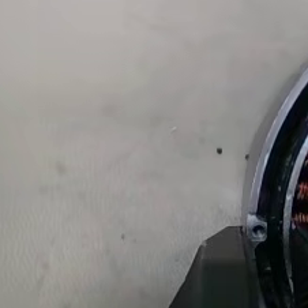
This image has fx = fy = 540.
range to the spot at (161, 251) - 113mm
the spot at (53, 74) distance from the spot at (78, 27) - 10mm
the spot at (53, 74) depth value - 108mm
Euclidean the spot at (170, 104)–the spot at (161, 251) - 31mm
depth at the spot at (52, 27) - 108mm
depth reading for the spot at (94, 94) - 109mm
